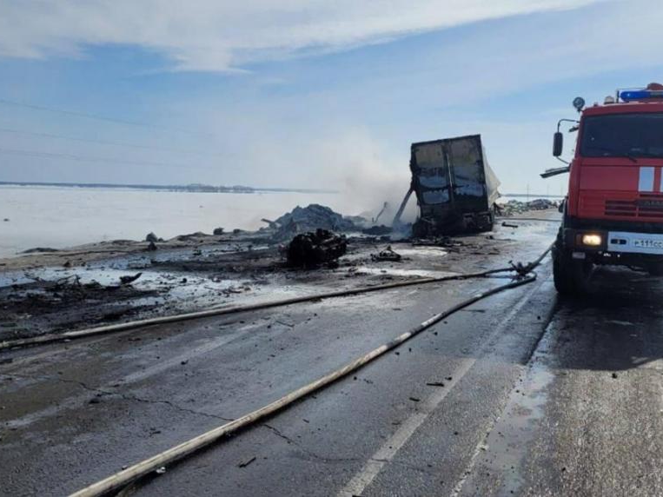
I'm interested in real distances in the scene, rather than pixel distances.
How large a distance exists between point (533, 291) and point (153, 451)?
728 centimetres

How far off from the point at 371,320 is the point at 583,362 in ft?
9.11

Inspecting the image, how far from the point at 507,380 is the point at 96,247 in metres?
17.7

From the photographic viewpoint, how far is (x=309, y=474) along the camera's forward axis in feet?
10.5

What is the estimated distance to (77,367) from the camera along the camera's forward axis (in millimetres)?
5362

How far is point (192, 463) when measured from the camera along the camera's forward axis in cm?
338

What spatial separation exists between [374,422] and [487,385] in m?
1.24

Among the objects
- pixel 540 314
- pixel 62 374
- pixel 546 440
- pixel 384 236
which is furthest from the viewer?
pixel 384 236

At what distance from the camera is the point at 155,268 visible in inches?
507

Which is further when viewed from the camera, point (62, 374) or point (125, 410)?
point (62, 374)

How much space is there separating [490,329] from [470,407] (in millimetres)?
2617

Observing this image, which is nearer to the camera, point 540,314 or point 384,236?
point 540,314

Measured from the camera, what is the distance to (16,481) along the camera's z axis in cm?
324

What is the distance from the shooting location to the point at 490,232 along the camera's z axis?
22.1 metres

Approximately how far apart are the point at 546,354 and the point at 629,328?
6.17 feet

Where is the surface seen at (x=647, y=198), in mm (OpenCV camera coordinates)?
(4357, -687, 7389)

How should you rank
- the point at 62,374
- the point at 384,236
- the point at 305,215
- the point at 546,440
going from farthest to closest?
the point at 305,215 > the point at 384,236 > the point at 62,374 > the point at 546,440

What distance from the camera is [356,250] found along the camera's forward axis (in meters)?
16.3

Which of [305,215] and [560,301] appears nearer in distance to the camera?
[560,301]

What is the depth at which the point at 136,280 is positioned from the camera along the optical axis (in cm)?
1118

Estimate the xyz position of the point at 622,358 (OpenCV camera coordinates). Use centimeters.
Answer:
(293, 111, 541)

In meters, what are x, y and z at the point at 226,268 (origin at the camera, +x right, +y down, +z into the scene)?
(-2.39, 0.45, 12.82)

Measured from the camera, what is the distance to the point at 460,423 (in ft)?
12.7
